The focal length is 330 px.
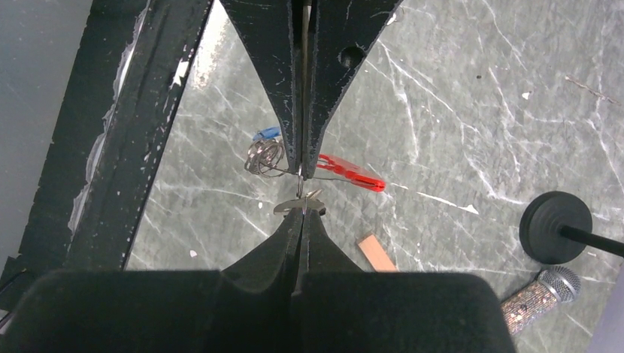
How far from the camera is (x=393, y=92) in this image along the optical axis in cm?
42.9

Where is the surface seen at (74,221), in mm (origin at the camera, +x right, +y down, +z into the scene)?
(-287, 54, 394)

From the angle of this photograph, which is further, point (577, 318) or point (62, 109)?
point (577, 318)

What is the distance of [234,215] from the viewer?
0.423 metres

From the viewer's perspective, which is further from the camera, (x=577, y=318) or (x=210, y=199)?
(x=577, y=318)

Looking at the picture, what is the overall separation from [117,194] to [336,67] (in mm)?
389

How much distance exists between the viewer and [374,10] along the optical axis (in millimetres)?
82

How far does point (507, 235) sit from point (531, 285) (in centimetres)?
7.9

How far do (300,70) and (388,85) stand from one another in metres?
0.343

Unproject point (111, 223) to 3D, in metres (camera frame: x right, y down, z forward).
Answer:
(-0.247, 0.058, 0.403)

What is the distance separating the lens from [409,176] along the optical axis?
1.461ft

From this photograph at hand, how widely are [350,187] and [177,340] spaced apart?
16.27 inches

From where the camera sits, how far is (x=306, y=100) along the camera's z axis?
12.0 centimetres

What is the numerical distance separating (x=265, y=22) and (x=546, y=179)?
1.728ft

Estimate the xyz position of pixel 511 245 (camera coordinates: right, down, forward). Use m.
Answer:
(0.297, 0.103, 0.479)

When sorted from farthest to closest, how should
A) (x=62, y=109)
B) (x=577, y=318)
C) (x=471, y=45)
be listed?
1. (x=577, y=318)
2. (x=471, y=45)
3. (x=62, y=109)

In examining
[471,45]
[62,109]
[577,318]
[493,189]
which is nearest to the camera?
[62,109]

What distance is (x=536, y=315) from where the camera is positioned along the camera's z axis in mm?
452

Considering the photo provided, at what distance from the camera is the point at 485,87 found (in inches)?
17.46

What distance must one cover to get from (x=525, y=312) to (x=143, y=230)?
20.79 inches

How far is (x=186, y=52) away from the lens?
391mm

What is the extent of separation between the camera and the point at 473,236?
0.469 metres

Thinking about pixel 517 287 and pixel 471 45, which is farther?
pixel 517 287
